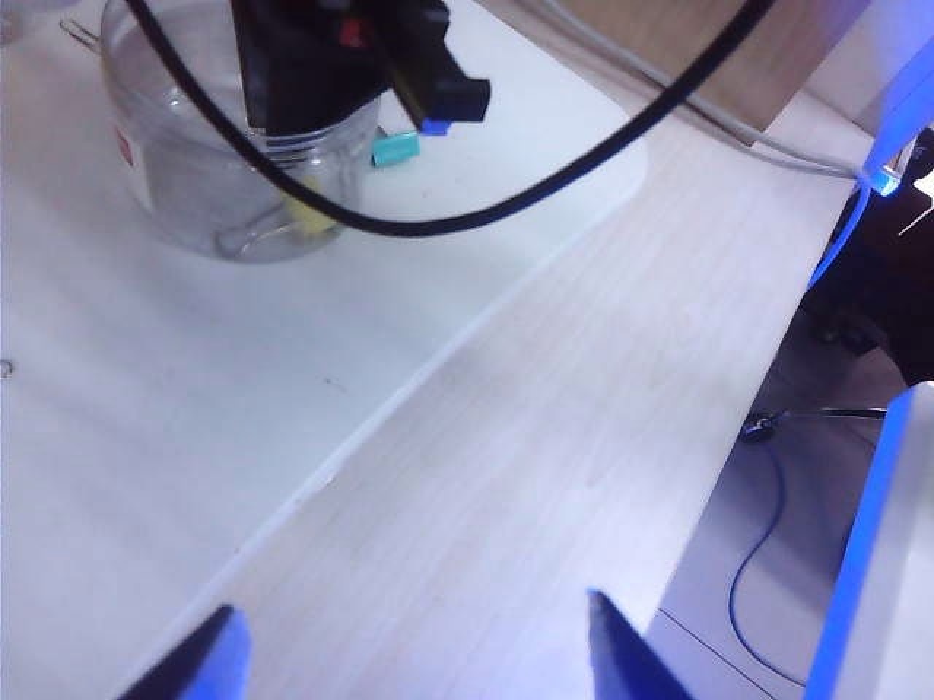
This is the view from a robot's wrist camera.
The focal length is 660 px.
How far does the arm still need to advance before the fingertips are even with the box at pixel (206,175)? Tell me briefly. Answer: Something like 18.1 centimeters.
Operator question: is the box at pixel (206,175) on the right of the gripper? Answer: nope
